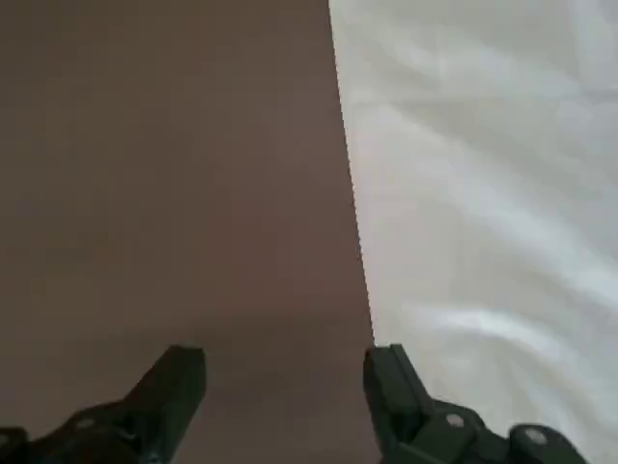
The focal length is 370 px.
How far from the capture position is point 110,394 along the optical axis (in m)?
0.290

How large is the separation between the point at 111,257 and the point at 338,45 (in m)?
0.242

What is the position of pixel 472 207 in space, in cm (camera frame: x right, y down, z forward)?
(13.2, -2.4, 30.6)

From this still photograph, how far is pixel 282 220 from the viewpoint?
0.294 metres

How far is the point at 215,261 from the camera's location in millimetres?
291

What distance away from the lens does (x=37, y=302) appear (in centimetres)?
28.3

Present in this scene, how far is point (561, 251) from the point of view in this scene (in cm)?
31.4

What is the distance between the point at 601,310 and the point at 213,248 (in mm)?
331

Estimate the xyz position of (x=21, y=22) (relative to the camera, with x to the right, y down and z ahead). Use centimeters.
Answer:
(-21.6, -15.8, 27.7)

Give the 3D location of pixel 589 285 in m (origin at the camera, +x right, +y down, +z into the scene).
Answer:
(0.238, 0.043, 0.317)

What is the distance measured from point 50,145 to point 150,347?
0.563 ft

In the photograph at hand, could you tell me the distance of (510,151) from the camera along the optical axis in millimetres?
307

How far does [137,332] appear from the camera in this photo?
0.289 m

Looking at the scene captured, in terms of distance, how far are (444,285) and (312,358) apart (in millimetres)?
123

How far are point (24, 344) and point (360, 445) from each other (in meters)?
0.275

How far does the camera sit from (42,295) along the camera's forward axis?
28.3cm

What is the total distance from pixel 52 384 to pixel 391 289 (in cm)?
27.5

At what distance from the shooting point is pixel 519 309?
0.313 m
